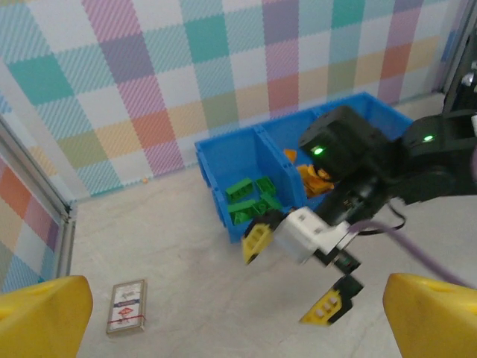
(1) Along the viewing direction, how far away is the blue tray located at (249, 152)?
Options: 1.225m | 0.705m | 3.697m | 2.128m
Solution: 0.705m
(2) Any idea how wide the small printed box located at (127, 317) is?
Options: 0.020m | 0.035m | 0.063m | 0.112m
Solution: 0.063m
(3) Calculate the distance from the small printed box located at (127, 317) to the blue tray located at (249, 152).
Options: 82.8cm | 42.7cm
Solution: 42.7cm
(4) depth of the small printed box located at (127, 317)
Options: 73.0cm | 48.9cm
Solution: 48.9cm
